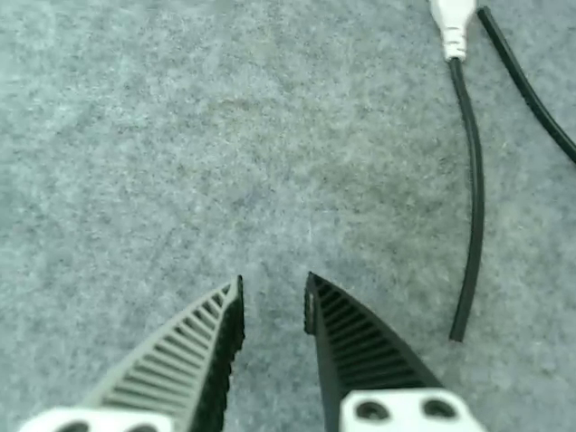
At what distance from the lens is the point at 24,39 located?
0.553ft

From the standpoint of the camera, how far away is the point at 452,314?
0.537ft

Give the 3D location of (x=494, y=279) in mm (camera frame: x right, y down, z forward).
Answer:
(85, 26, 170)

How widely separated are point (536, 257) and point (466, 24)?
4.45 inches

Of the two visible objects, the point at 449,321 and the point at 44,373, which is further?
the point at 449,321

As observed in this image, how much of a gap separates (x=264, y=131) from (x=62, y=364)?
114 millimetres

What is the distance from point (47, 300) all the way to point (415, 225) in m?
0.143

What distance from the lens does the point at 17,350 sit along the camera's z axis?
139mm

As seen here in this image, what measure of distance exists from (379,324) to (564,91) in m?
0.173

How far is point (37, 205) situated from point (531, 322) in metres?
0.199

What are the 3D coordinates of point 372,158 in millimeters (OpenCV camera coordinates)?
(37, -25, 177)

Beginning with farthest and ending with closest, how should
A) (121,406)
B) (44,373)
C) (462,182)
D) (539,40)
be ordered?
(539,40) > (462,182) > (44,373) > (121,406)

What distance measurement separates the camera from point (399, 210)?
0.565ft

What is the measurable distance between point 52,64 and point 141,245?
0.085 meters

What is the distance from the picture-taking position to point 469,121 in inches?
7.19

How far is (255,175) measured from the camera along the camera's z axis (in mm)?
167

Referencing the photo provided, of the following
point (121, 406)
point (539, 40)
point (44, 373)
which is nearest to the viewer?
point (121, 406)

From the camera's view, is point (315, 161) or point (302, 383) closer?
point (302, 383)

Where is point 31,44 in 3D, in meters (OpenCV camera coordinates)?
(-0.106, -0.071, 0.168)

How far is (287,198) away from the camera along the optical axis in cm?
16.6

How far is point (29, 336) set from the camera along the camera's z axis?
14.1 cm

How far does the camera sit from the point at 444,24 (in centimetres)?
19.4

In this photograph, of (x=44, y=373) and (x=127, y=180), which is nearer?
(x=44, y=373)
